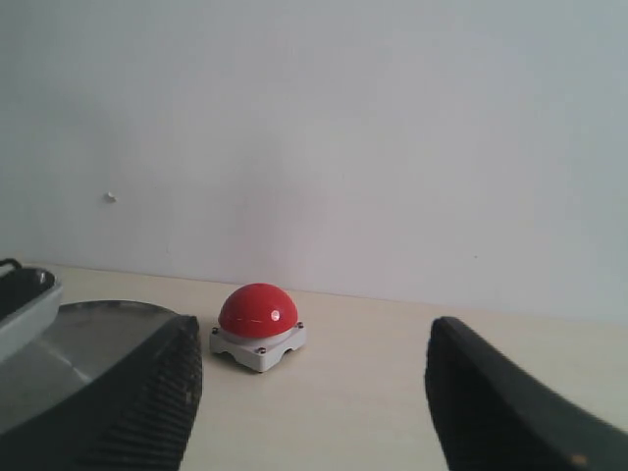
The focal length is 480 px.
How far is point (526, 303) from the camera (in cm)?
66.7
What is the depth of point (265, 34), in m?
0.63
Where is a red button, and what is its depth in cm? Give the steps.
Position in the image: (258, 311)
Opposite edges: (221, 311), (296, 311)
Size in the image = 296 - 221 = 75 px
Real size ~ 8.5 cm
Distance from the camera = focal length * real size / size in the image = 480 * 8.5 / 75 = 54.4 cm
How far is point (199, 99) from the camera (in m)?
0.67
